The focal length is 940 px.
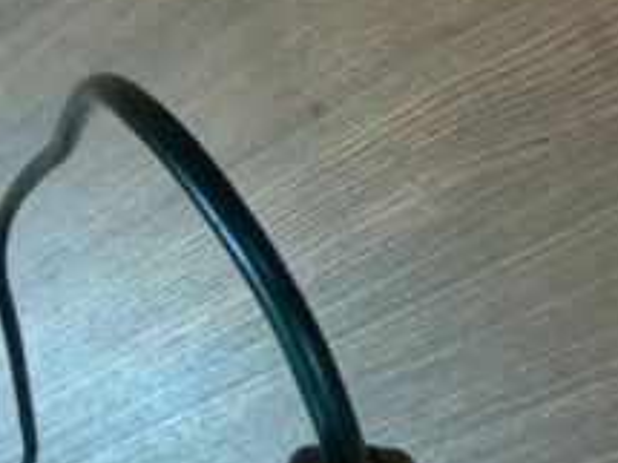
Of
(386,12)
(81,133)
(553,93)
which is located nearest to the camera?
(553,93)

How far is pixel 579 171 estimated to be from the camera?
28.7 centimetres

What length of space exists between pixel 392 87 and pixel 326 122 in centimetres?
2.7

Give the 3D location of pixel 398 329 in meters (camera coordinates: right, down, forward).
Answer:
(0.030, 0.032, 0.314)

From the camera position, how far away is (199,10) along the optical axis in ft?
1.14

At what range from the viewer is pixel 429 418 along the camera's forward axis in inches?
12.15

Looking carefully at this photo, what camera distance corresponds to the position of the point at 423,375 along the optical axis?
0.31 metres

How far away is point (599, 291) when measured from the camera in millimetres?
285

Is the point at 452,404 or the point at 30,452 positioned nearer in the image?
the point at 452,404

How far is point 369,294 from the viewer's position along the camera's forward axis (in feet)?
1.04

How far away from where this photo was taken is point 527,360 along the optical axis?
29.5 cm

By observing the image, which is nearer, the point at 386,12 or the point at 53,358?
the point at 386,12

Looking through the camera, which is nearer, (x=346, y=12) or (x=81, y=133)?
(x=346, y=12)

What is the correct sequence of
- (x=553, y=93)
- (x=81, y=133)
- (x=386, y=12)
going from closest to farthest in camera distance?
1. (x=553, y=93)
2. (x=386, y=12)
3. (x=81, y=133)

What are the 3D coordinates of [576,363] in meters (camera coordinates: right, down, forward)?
(0.083, 0.040, 0.288)

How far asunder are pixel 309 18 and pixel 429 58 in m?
0.05

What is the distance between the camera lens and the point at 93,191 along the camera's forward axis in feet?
1.21

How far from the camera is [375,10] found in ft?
1.04

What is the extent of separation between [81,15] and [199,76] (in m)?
0.06

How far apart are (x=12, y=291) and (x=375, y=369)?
15.8cm

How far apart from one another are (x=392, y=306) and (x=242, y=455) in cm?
7.8

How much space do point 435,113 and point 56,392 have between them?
0.610 ft

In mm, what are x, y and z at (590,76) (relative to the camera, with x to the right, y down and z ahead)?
(89, -49, 285)
